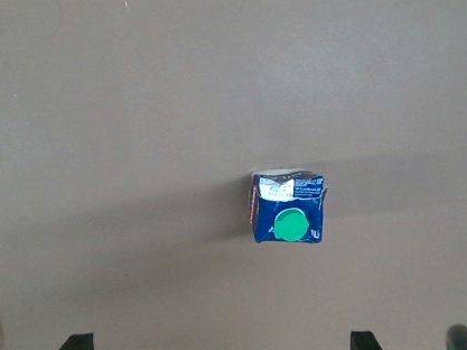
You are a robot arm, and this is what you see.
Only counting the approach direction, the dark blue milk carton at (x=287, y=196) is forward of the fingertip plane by 10.3in.
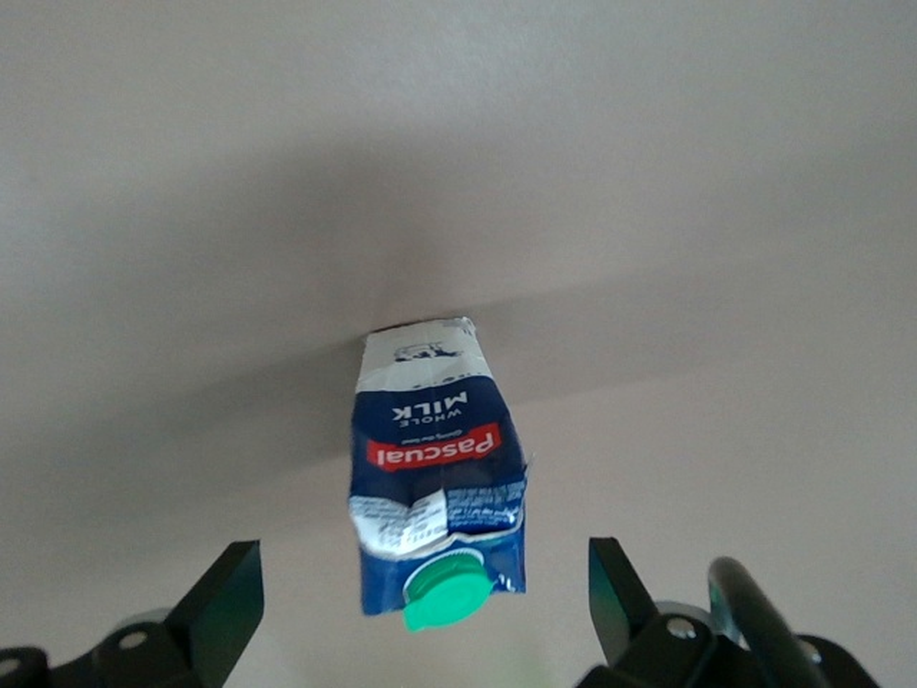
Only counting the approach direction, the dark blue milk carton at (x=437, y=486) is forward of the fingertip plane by 1.5in.
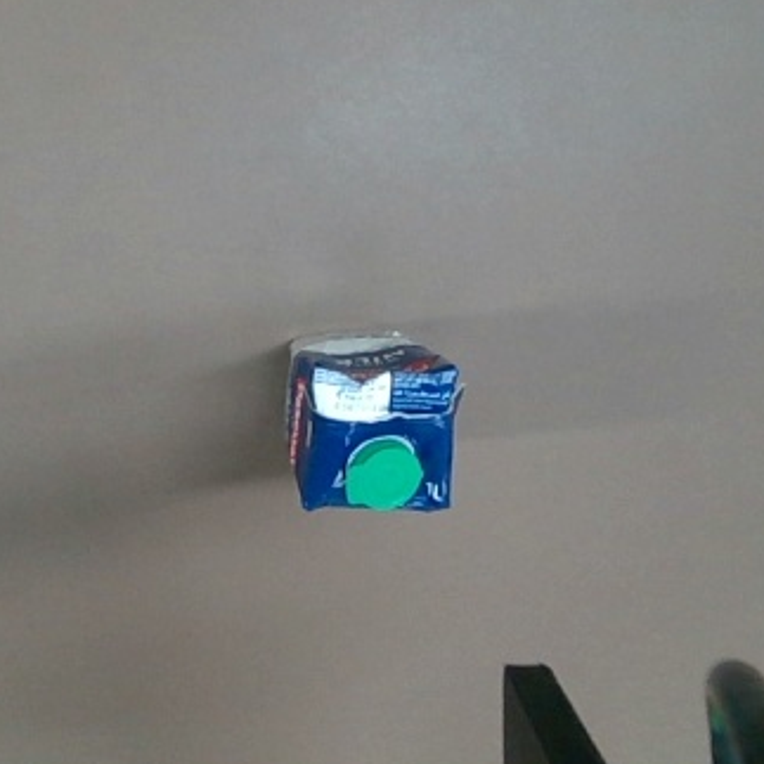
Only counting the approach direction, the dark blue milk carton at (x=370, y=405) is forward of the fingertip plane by 9.3in.
